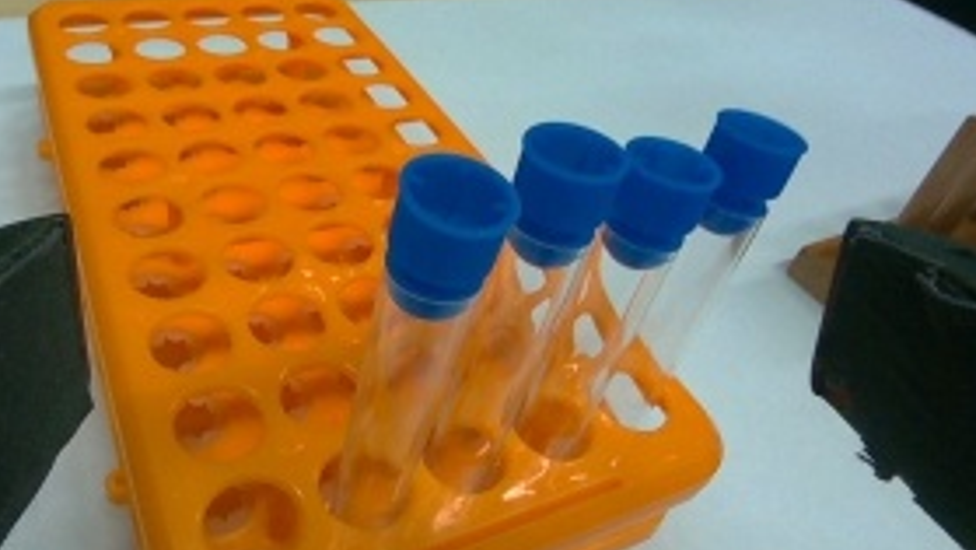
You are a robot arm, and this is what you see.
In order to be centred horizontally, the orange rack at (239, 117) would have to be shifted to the right.
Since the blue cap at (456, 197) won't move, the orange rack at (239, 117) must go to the right in the image to meet it.
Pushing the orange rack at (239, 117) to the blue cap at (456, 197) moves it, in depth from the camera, closer
